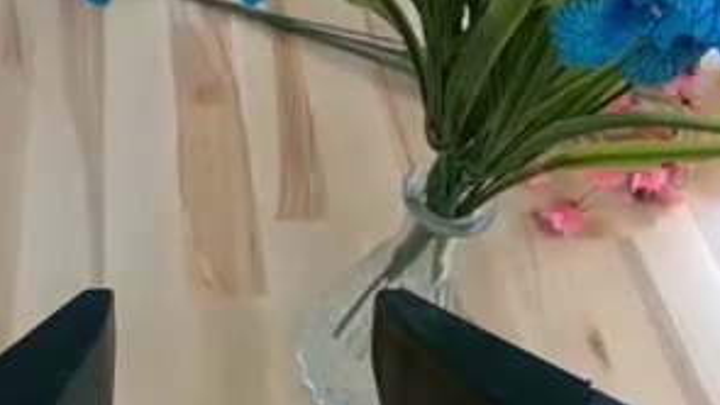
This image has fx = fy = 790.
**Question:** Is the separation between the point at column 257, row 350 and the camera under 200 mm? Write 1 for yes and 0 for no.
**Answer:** 0

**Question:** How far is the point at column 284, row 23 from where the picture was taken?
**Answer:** 55.4 cm

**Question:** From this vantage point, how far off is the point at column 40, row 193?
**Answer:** 42.7 cm

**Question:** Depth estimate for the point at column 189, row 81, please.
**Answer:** 50.6 cm

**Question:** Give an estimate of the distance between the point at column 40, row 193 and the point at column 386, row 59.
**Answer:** 24.6 cm

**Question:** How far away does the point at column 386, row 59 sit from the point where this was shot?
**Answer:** 54.4 cm

